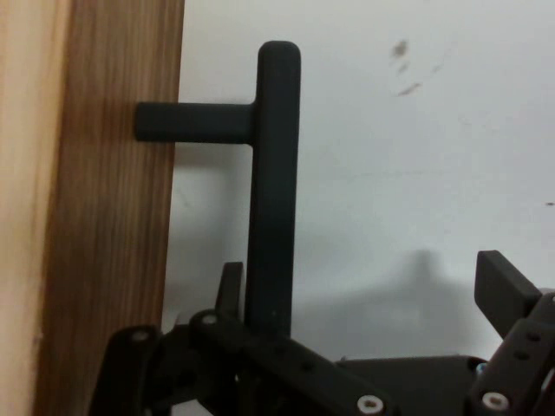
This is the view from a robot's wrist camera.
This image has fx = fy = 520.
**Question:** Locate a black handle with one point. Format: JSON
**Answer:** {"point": [273, 173]}

